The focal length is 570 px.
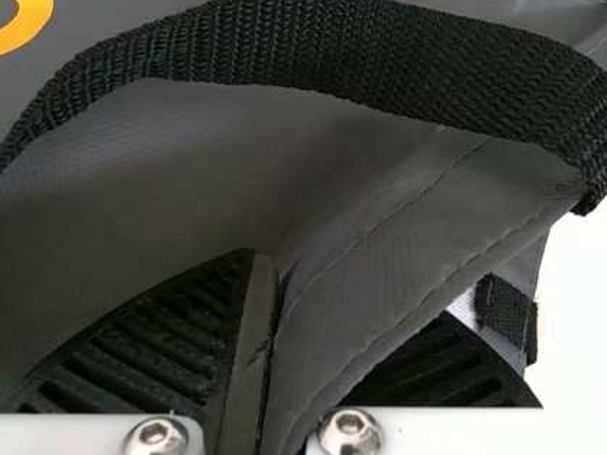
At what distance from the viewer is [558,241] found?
17.92 inches

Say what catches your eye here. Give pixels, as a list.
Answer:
- coarse woven strap (339, 38)

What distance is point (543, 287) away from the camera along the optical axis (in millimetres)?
437

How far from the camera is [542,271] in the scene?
440mm

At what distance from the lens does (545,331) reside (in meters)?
0.428
